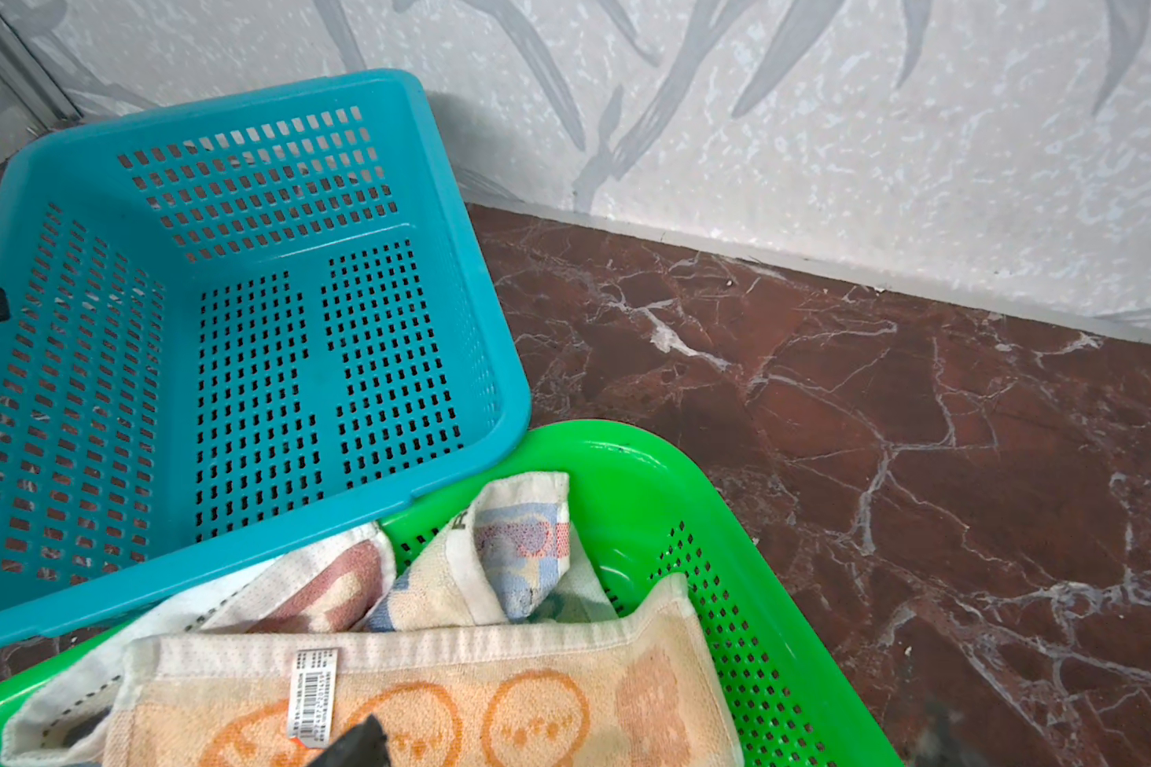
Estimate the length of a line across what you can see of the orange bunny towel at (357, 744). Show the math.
Actual size ≈ 23.1 cm
Opposite edges: (107, 744), (738, 744)
Size in pixels = 738 − 107 = 631 px
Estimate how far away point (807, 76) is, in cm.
38.3
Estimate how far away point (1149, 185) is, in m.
0.379
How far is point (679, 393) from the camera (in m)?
0.393
